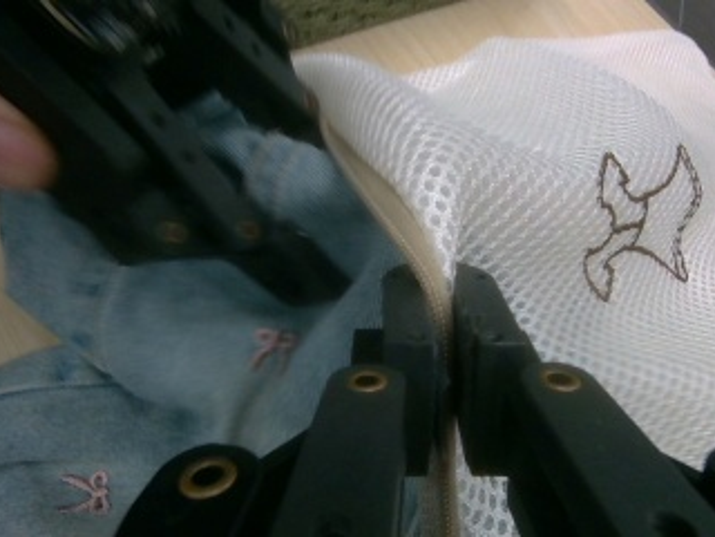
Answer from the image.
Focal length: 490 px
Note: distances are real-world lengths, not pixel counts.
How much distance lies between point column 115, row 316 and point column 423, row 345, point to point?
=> Somewhere around 17.0 cm.
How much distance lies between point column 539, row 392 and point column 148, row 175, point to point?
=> Somewhere around 8.1 cm.
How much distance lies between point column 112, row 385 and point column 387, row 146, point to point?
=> Somewhere around 16.5 cm.
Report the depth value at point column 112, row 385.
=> Roughly 21.2 cm.
